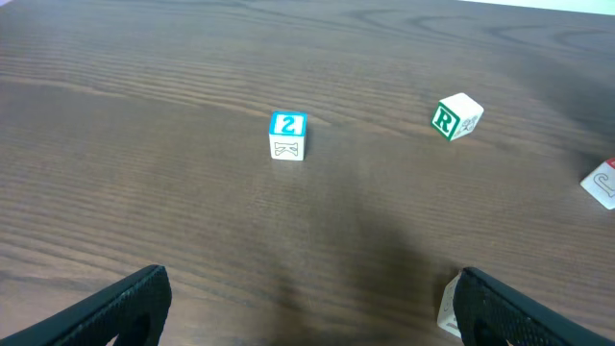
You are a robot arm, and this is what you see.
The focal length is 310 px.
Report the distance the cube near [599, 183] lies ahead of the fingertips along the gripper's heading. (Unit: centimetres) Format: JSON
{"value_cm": 16.2}
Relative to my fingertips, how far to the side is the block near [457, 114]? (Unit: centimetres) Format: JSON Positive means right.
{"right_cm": 13.4}
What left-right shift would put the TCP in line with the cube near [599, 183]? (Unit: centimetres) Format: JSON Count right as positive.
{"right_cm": 24.7}
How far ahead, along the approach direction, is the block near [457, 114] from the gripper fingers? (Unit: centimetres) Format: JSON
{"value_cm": 20.5}
